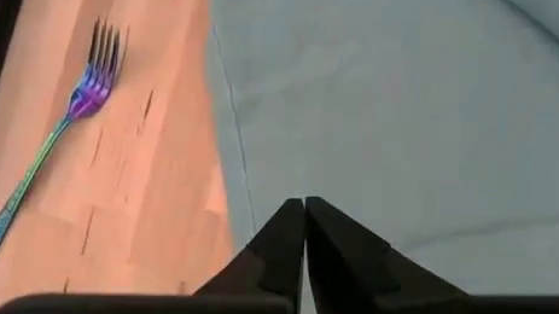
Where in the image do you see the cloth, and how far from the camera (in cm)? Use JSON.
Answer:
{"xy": [423, 87], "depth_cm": 22.1}

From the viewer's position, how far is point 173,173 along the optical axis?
0.25 meters

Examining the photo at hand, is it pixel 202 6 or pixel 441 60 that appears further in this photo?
pixel 202 6

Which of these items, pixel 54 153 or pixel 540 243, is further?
pixel 54 153

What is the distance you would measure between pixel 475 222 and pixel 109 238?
21.8cm

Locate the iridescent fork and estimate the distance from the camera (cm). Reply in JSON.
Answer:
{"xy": [89, 96], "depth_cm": 26.0}

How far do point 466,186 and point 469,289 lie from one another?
0.175 ft

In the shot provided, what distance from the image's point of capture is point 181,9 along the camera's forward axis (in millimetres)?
256

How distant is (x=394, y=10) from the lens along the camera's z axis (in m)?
0.23

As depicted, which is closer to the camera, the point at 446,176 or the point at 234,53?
the point at 446,176

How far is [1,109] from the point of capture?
278 millimetres

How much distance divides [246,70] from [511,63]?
0.489 feet

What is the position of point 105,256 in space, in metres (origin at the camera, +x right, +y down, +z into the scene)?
(-0.113, 0.064, 0.249)

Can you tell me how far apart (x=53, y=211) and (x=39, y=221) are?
1.3 centimetres

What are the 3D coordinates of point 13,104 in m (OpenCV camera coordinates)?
(-0.193, -0.038, 0.276)

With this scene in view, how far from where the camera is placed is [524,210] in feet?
0.67

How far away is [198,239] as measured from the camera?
238 millimetres

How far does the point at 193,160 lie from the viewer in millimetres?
244

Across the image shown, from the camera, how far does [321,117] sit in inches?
9.08
